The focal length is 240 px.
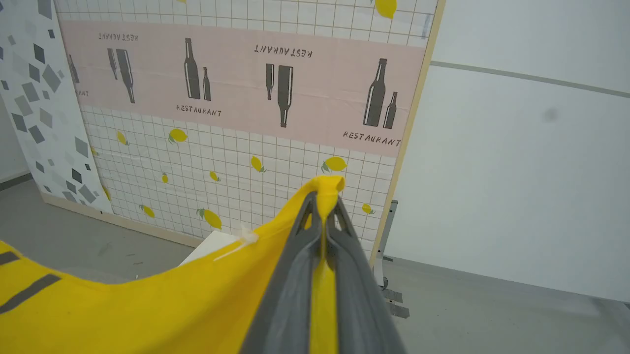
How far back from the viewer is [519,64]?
727mm

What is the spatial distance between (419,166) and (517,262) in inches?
23.90

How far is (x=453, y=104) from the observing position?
819 millimetres

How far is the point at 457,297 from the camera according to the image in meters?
1.036

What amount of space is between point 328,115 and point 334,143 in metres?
0.089

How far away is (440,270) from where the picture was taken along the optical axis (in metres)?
1.095

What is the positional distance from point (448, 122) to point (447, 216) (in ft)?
1.272

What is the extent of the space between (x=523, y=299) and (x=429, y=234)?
0.507 metres

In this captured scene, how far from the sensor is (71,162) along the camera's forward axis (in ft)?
3.550

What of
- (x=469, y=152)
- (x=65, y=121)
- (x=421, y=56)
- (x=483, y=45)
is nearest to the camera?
(x=421, y=56)

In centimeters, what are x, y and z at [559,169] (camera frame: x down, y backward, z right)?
(-2.3, -82.5, 85.6)

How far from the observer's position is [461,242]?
1.019 meters

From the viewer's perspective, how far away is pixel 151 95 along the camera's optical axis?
2.785 feet

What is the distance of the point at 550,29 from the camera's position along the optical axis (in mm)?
674

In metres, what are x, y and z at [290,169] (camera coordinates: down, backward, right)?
(-0.021, -0.853, -0.089)

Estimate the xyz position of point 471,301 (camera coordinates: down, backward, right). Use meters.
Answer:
(0.537, -1.019, 0.662)

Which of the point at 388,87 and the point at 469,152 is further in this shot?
the point at 469,152

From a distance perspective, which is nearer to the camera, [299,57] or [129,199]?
[299,57]

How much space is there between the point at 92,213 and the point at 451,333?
174.5cm

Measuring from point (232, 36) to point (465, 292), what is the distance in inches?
52.85

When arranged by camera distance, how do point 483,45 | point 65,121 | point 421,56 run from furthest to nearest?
point 65,121
point 483,45
point 421,56

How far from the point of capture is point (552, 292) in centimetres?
101.7

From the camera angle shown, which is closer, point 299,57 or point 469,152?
point 299,57
